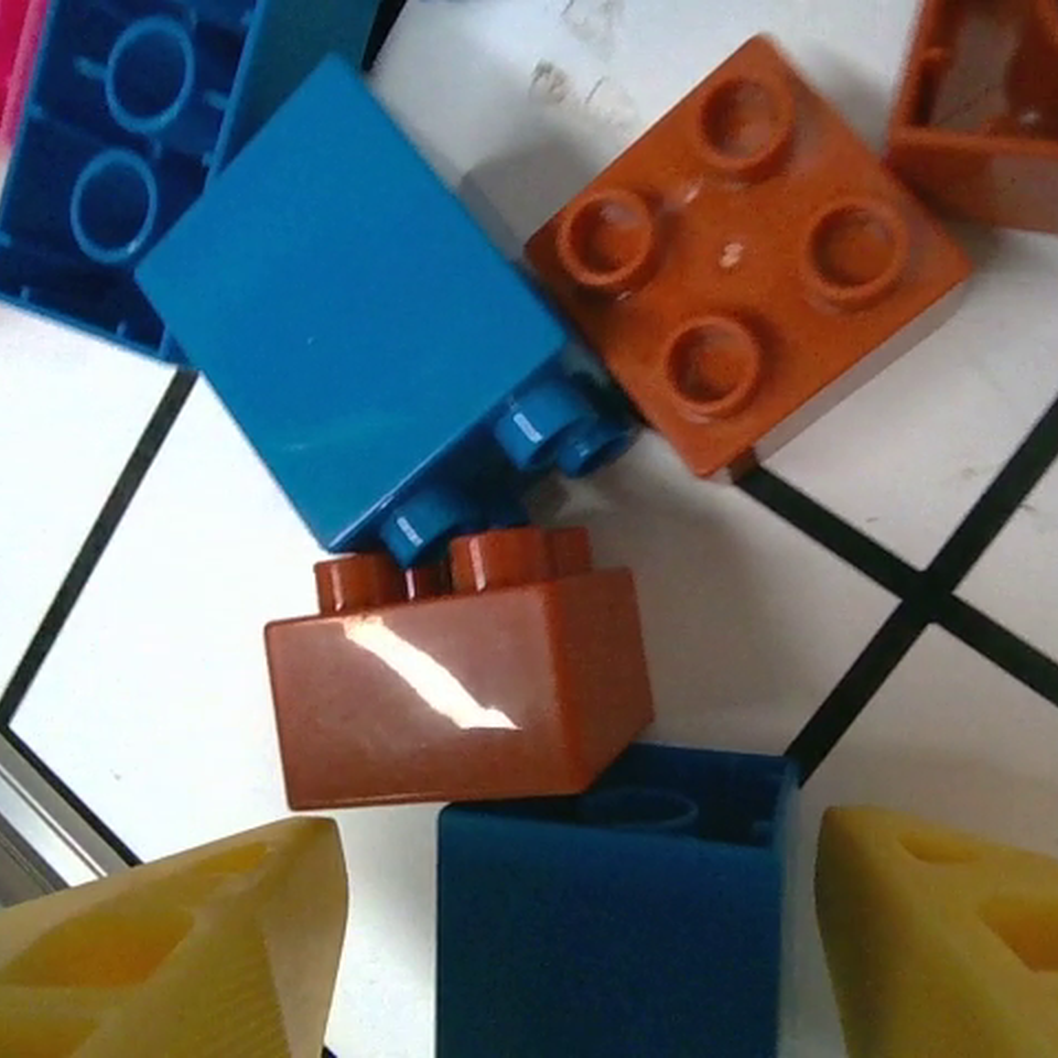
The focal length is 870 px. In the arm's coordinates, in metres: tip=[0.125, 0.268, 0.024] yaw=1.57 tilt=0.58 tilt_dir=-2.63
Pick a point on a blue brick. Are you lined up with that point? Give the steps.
Blue brick: at (613, 918)
Going straight down, the gripper lands at: (576, 859)
Error right in the image ≈ 0.008 m
Error up in the image ≈ 0.000 m
Image right, in the arm's axes = (cos(yaw), sin(yaw)) = (cos(1.57), sin(1.57)) = (0.001, 1.000)
Image up, in the arm's axes = (-sin(yaw), cos(yaw)) = (-1.000, 0.001)
Move = error right × image right + error up × image up = 0.008 × (0.001, 1.000) + 0.000 × (-1.000, 0.001) = (0.000, 0.008) m
Goal = tip + move = (0.125, 0.268) + (0.000, 0.008) = (0.125, 0.276) m
Distance to move = √(0.000² + 0.008²) = 0.008 m
Lined up (within 0.02 m)? 0.008 < 0.02, so yes
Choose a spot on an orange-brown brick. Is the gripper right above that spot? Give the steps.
Orange-brown brick: at (459, 684)
Going straight down, the gripper lands at: (576, 859)
Error right in the image ≈ -0.007 m
Error up in the image ≈ 0.020 m
Image right, in the arm's axes = (cos(yaw), sin(yaw)) = (cos(1.57), sin(1.57)) = (0.001, 1.000)
Image up, in the arm's axes = (-sin(yaw), cos(yaw)) = (-1.000, 0.001)
Move = error right × image right + error up × image up = -0.007 × (0.001, 1.000) + 0.020 × (-1.000, 0.001) = (-0.020, -0.007) m
Goal = tip + move = (0.125, 0.268) + (-0.020, -0.007) = (0.105, 0.261) m
Distance to move = √((-0.020)² + (-0.007)²) = 0.021 m
Lined up (within 0.02 m)? 0.021 ≥ 0.02, so no
